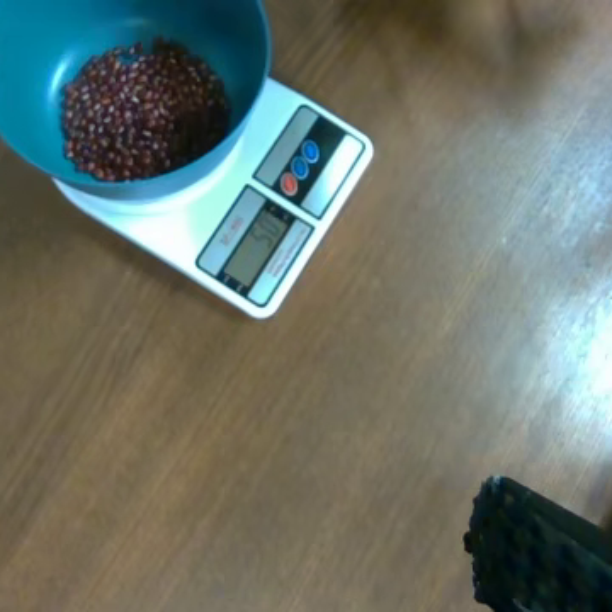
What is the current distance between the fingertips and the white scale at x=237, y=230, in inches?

11.5 inches

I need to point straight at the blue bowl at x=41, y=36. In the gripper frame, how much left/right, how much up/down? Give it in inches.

4.7 inches to the left and 2.9 inches up

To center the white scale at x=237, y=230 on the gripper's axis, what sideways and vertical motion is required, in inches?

0.3 inches to the right and 1.8 inches down

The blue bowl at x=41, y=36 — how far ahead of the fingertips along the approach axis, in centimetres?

32.2 centimetres

